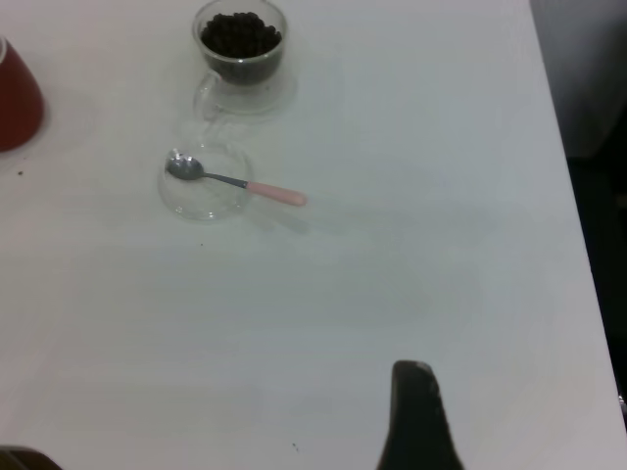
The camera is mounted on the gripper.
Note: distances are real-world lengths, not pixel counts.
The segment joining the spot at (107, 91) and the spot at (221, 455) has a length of 367 mm.
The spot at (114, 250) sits 508 mm from the camera.
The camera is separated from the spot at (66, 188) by 535 mm.
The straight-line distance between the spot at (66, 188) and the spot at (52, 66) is 151 mm.
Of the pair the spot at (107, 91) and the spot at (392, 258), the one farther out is the spot at (107, 91).
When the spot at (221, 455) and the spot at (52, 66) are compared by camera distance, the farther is the spot at (52, 66).
